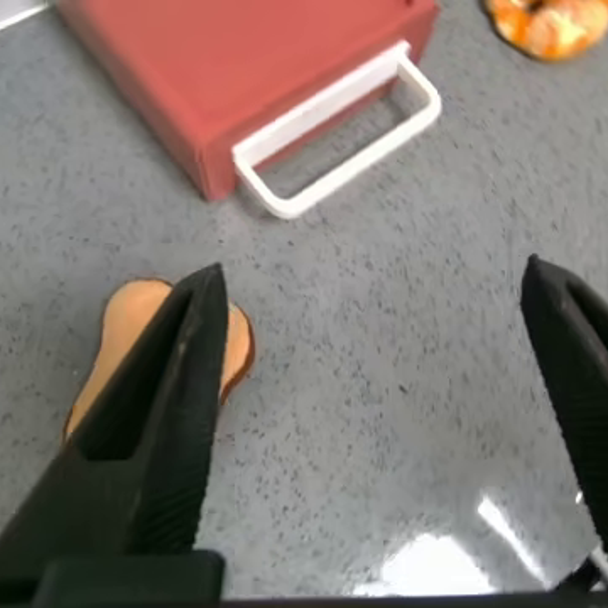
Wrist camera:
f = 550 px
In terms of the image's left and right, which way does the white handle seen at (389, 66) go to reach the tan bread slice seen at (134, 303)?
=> left
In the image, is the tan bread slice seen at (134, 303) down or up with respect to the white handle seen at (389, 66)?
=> down
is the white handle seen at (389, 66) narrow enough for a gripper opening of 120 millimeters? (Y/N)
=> Y.
